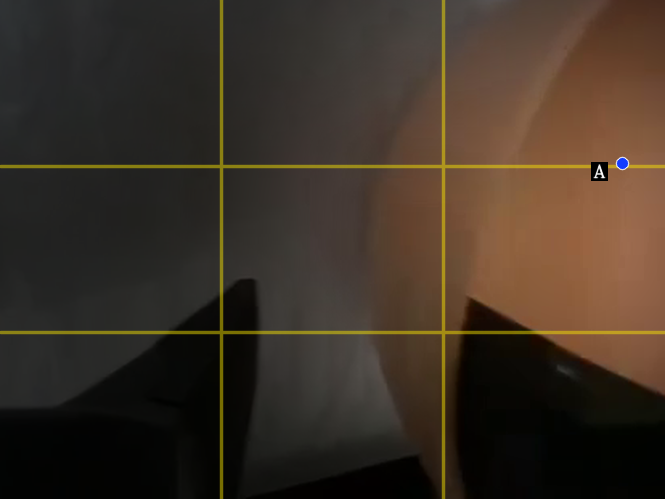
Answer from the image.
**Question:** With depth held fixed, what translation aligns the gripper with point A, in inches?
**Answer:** 3.7 inches right; 0.6 inches up.

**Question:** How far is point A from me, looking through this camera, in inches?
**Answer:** 6.4 inches.

